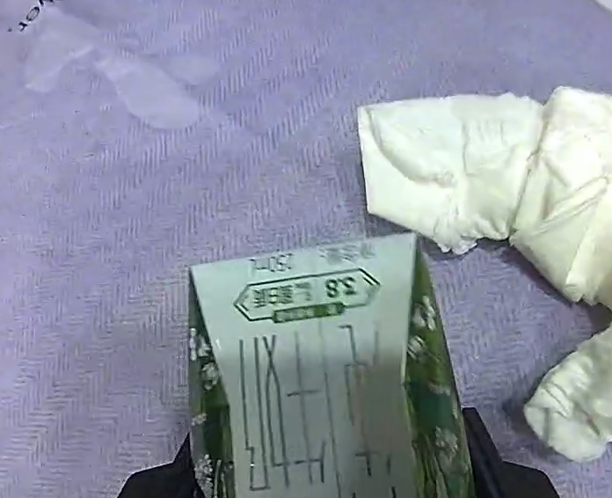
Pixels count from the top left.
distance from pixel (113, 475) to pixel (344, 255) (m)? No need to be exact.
~0.09m
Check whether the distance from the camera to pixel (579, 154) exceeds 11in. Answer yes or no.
no
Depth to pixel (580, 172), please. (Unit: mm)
~123mm
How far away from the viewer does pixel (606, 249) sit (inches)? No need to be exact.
~5in
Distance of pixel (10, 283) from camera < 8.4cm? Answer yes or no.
no
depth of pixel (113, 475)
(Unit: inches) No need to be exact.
~5in
